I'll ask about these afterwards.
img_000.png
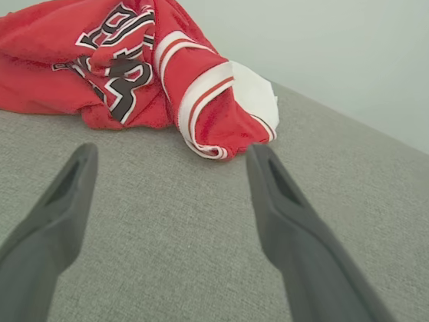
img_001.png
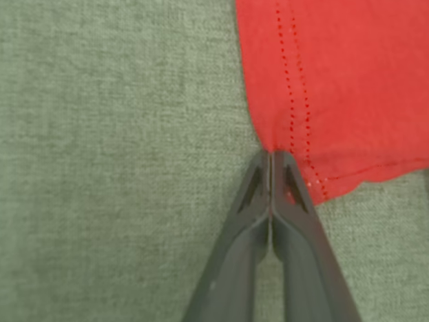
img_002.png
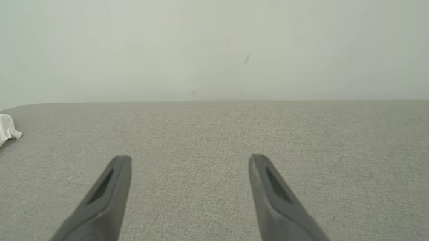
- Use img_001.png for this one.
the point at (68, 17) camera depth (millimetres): 89
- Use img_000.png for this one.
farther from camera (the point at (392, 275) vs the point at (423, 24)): point at (423, 24)
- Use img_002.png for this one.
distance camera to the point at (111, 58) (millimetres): 627
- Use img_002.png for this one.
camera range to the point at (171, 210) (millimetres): 254
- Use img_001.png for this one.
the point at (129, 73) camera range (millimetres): 90
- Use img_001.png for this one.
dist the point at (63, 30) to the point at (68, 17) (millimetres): 4
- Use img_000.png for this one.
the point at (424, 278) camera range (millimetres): 285
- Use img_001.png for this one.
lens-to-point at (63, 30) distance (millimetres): 89
